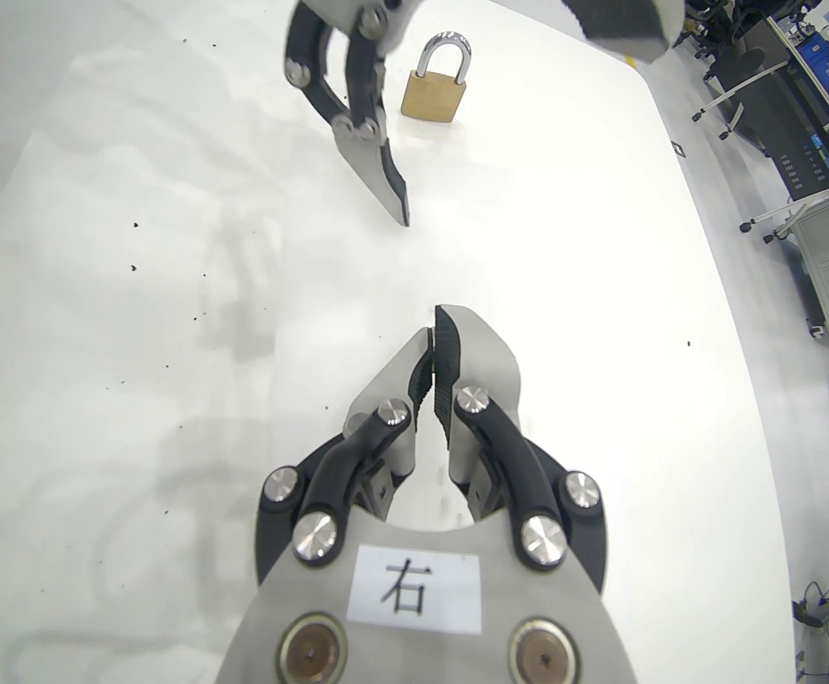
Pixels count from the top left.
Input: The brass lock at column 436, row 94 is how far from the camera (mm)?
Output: 240 mm.
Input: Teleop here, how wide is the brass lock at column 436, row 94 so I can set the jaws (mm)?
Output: 41 mm.
